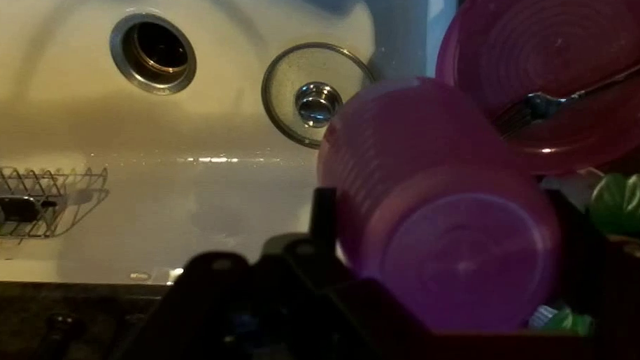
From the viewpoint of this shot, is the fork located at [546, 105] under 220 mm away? Nope.
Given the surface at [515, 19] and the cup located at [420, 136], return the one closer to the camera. cup located at [420, 136]
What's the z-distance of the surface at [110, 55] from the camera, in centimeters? 68.7
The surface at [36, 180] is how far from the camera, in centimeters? 73.4
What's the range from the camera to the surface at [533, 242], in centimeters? 13.6
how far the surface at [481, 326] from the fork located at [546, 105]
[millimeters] 294
